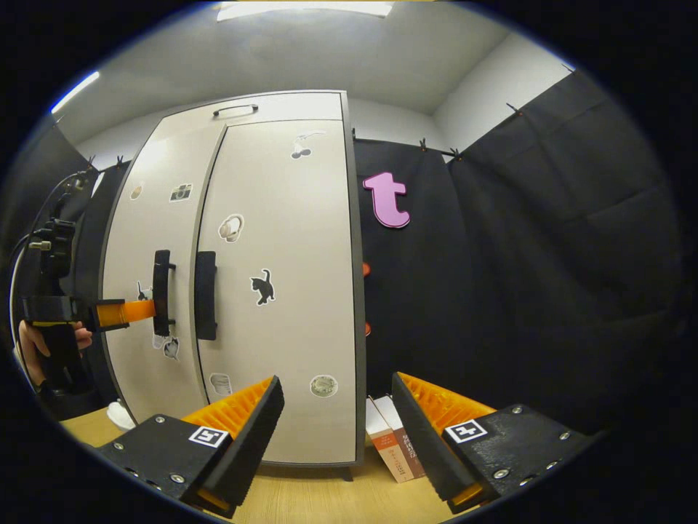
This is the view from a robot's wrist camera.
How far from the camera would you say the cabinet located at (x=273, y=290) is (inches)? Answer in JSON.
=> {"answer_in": 13.0}
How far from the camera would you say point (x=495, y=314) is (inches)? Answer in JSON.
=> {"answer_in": 28.1}
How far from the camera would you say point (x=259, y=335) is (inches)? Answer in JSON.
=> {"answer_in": 12.4}
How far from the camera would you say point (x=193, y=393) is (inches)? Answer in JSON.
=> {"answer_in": 10.6}
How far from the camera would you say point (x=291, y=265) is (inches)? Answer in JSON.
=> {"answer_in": 13.5}
